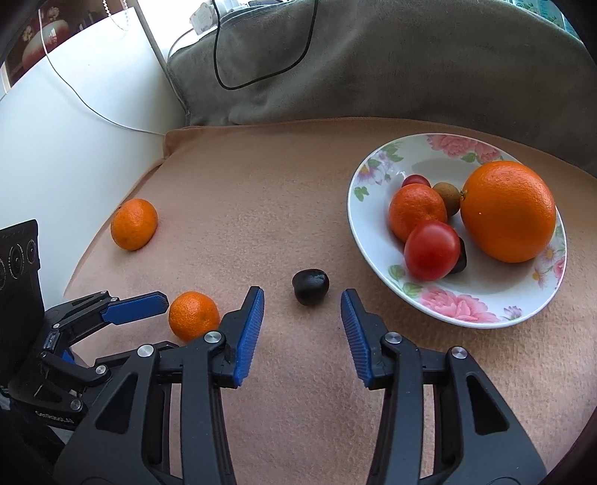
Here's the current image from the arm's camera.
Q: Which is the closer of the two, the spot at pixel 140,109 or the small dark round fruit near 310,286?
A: small dark round fruit near 310,286
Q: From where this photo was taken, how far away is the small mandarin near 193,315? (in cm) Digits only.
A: 12.9
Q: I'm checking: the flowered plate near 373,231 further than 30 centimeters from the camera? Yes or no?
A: No
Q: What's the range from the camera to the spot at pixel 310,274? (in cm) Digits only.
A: 14.3
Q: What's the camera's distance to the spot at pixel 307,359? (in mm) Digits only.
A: 121
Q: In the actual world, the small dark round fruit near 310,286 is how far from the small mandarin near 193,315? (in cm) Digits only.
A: 7.8
